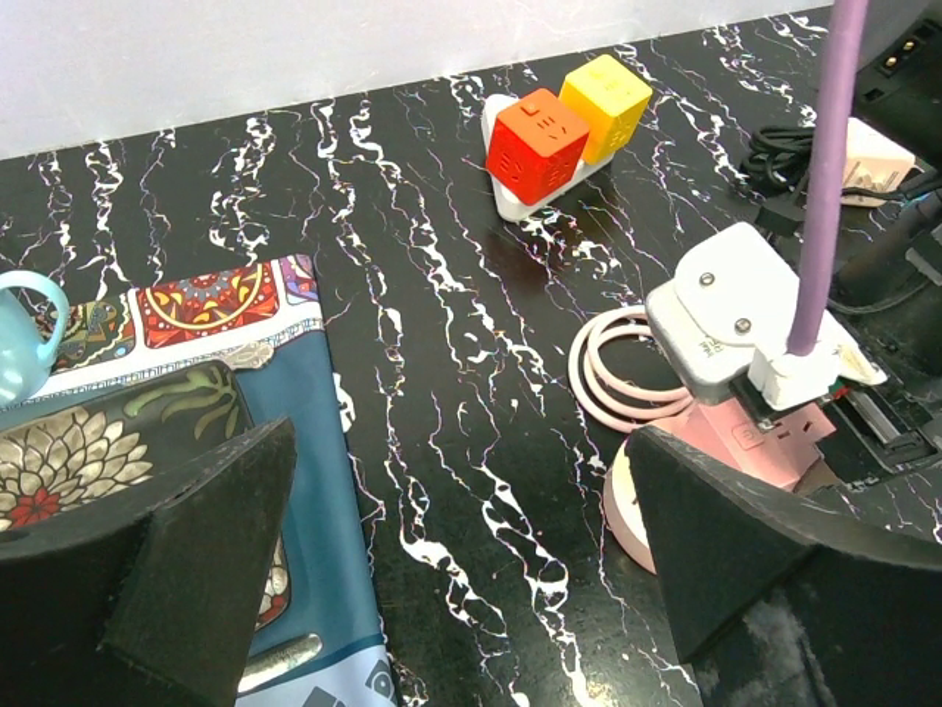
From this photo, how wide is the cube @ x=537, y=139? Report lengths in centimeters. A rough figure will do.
about 8 cm
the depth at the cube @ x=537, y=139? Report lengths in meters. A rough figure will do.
about 0.45 m
